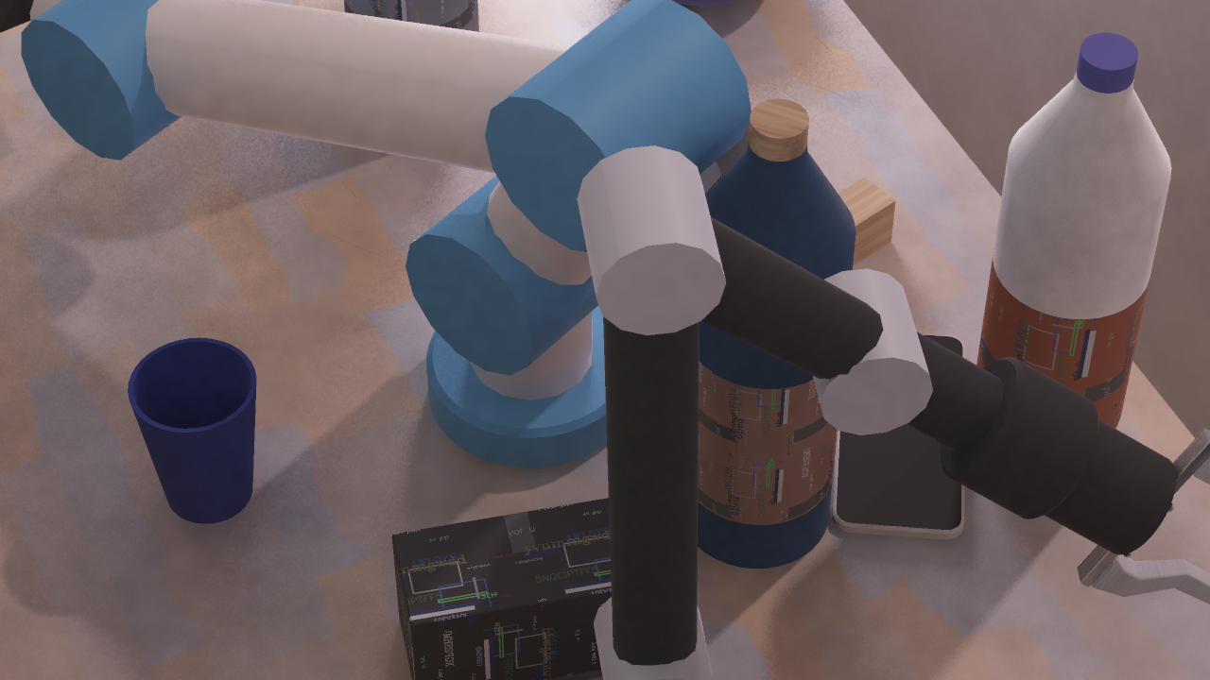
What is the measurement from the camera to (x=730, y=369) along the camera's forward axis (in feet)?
4.765

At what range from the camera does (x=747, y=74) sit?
1.865m

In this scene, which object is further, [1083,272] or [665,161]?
[1083,272]

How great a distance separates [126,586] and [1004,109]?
1.031m

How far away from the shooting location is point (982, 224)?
176.4 cm

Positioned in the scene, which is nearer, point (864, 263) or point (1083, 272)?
point (1083, 272)

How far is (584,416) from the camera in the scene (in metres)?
1.603

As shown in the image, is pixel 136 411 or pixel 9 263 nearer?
pixel 136 411

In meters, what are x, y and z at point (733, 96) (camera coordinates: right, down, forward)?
(0.068, -0.129, 1.432)

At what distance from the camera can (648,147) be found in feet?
3.852

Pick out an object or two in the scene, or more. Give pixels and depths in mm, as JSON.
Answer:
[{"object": "box", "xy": [506, 595], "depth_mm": 1457}, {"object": "bottle", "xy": [753, 390], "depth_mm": 1457}]

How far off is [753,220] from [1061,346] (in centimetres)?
22.3

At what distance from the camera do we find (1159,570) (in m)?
1.406

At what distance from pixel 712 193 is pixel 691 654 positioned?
0.241 meters

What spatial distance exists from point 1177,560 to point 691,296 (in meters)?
0.388

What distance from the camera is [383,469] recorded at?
1.620 metres

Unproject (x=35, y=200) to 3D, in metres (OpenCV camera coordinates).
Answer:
(-0.374, -0.092, 1.779)

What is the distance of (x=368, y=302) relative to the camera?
171.5 centimetres
